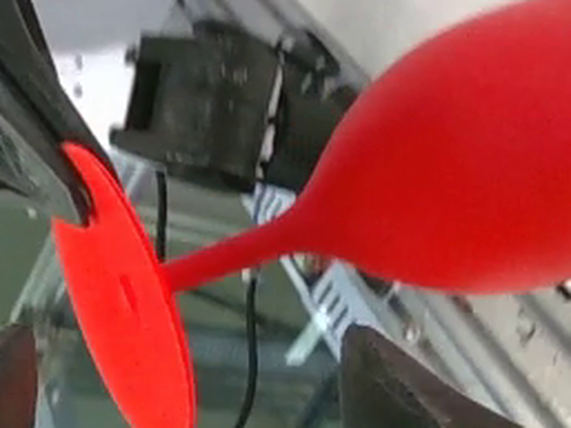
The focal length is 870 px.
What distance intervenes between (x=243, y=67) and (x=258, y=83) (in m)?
0.012

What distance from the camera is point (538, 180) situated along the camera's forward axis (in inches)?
8.61

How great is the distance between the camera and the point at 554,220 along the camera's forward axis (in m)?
0.223

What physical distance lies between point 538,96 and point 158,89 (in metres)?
0.278

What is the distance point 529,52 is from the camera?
0.226 meters

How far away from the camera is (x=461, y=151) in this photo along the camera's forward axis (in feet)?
0.711

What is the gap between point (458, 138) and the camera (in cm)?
21.7

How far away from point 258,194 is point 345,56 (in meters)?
0.112

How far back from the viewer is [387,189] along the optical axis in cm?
21.9

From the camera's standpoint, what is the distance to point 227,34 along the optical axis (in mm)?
471

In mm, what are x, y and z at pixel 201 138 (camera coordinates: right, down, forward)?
(-44, -39, 449)

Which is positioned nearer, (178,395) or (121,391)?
(178,395)

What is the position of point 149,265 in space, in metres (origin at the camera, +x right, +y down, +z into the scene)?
(-0.027, 0.010, 0.173)

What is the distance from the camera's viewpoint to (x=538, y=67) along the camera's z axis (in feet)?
0.734

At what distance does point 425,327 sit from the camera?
0.473m

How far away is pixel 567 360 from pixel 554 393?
0.055 feet

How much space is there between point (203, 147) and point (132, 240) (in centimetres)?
27.5

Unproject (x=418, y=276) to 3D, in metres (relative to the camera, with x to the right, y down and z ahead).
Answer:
(0.034, 0.016, 0.229)

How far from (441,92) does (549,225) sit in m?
0.043
